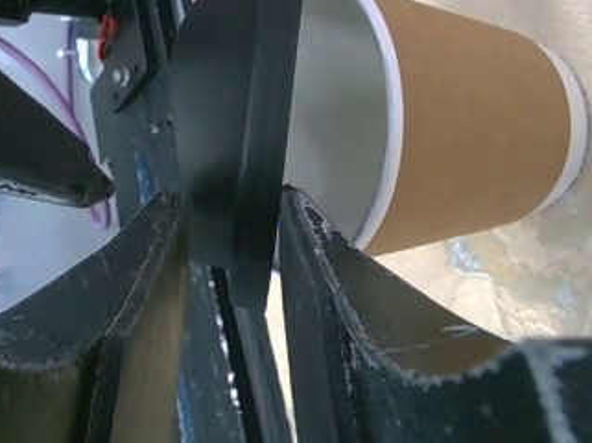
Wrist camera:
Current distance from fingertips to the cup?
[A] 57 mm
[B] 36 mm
[A]
